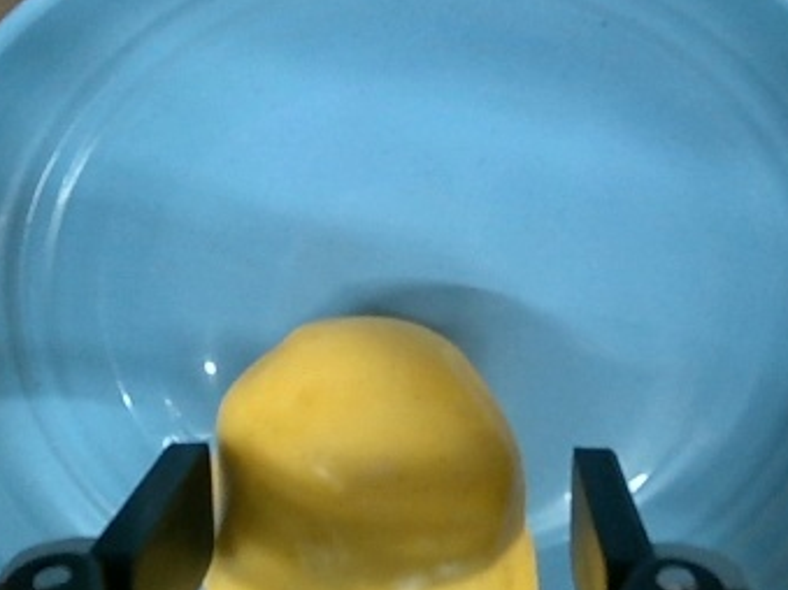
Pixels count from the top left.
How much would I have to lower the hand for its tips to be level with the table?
The tips are 3 cm up.
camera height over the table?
It's 16 cm up.
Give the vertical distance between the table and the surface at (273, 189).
Its height is 0 cm.
